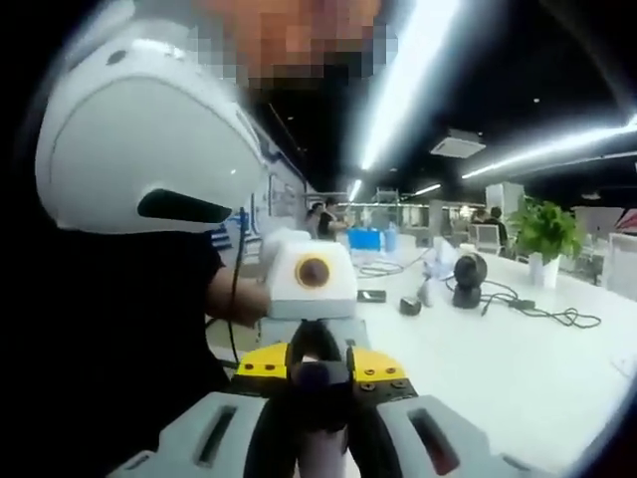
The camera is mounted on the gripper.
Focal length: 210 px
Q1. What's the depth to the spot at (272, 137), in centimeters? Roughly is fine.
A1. Estimated at 306 cm.

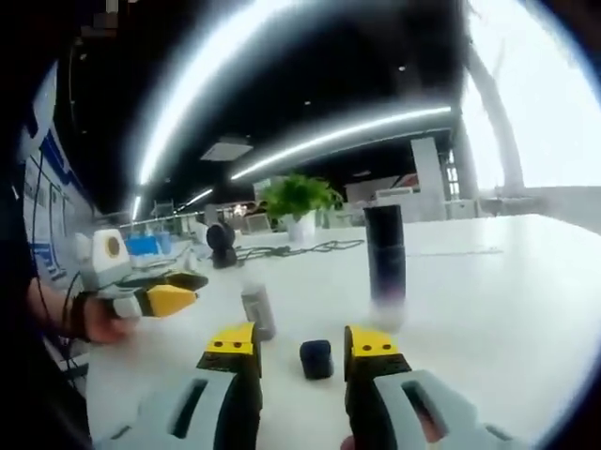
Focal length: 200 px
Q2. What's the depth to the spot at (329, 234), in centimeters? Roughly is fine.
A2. Estimated at 97 cm.

